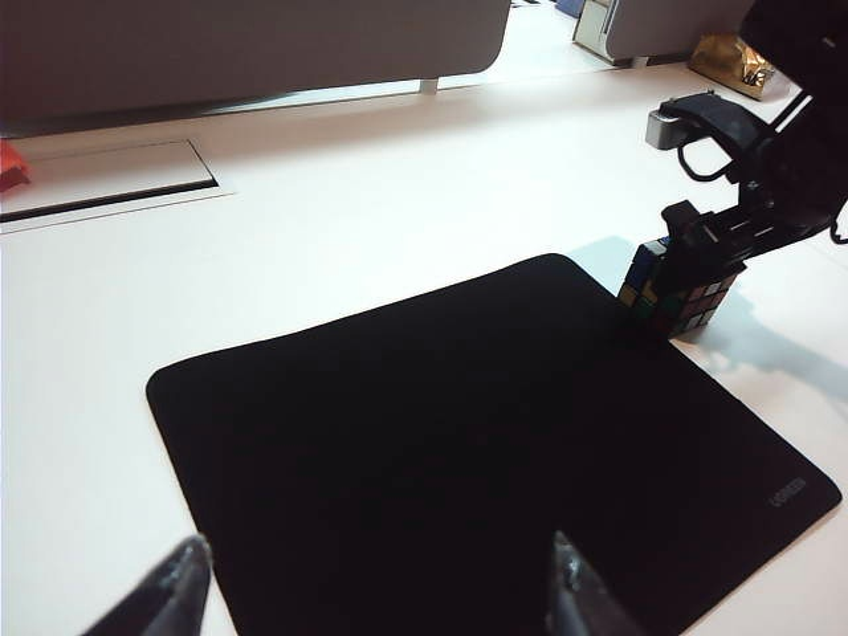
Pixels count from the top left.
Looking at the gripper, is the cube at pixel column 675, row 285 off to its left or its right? right
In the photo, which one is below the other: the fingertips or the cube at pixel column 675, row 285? the fingertips
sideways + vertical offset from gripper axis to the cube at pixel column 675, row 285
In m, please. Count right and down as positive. 0.189, 0.121
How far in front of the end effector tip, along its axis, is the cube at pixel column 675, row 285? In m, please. 0.353
